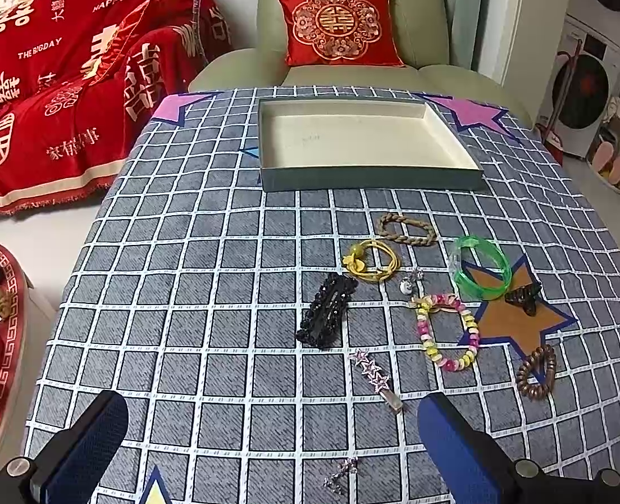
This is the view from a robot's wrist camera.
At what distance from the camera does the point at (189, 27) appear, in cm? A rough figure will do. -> 99 cm
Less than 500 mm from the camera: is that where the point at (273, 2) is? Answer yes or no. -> No
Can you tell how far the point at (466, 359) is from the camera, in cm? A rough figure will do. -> 27 cm
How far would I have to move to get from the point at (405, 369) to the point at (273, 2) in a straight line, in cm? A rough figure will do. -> 141 cm
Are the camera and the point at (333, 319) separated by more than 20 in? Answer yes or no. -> No
